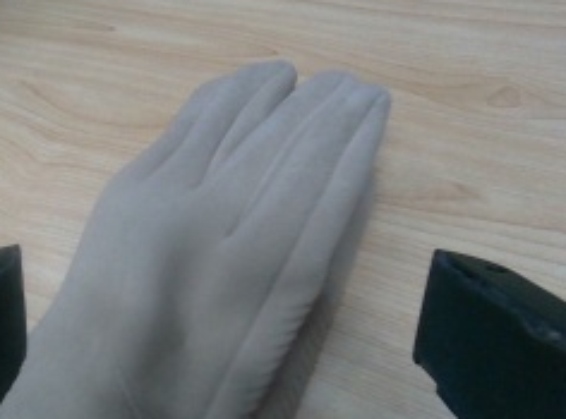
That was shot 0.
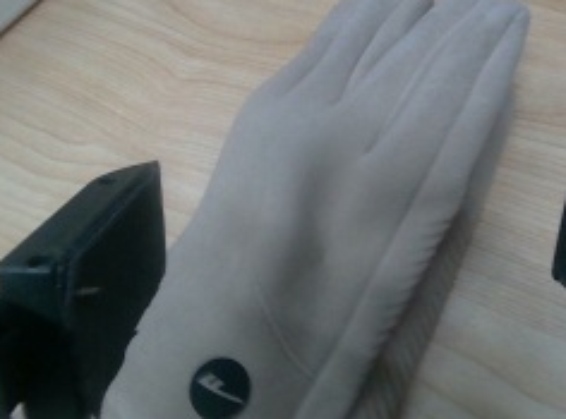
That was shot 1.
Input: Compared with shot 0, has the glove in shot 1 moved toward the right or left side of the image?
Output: right
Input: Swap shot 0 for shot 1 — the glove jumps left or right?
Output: right
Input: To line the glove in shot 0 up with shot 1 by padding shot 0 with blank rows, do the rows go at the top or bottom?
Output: bottom
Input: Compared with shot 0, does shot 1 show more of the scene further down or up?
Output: down
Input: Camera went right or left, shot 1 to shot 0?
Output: right
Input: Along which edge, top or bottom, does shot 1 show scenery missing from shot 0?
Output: bottom
